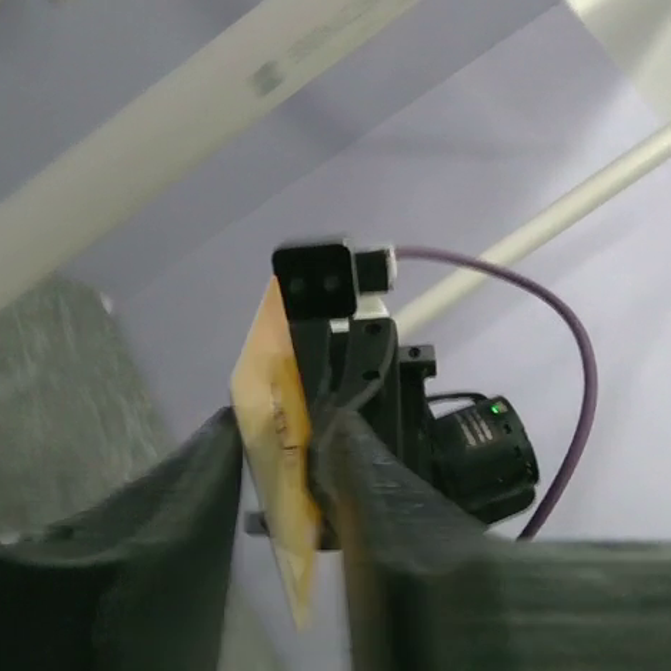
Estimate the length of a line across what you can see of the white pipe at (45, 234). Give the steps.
Physical size ≈ 2.4 cm
Opposite edges: (16, 195), (66, 262)
Apparent size = √((66 − 16)² + (262 − 195)²) = 84 px
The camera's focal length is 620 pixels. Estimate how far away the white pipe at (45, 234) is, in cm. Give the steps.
Distance from the camera = focal length × physical size / apparent size = 620 × 2.4 / 84 = 17.7 cm
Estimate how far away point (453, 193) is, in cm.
94.2
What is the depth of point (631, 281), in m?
0.860
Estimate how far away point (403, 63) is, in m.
0.900
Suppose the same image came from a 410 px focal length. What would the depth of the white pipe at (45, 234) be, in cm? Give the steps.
Distance from the camera = focal length × physical size / apparent size = 410 × 2.4 / 84 = 11.7 cm
